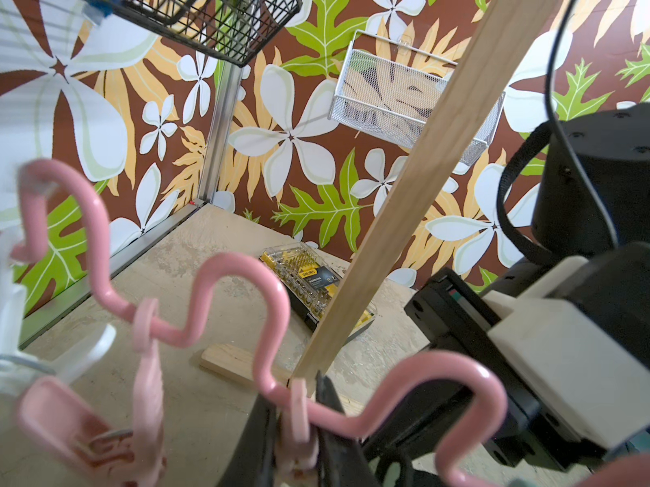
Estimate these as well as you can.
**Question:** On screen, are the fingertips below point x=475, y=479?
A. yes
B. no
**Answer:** B

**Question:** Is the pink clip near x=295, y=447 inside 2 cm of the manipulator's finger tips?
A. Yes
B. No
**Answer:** B

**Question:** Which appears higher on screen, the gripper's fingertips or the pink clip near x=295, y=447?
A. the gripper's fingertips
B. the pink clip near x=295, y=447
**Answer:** A

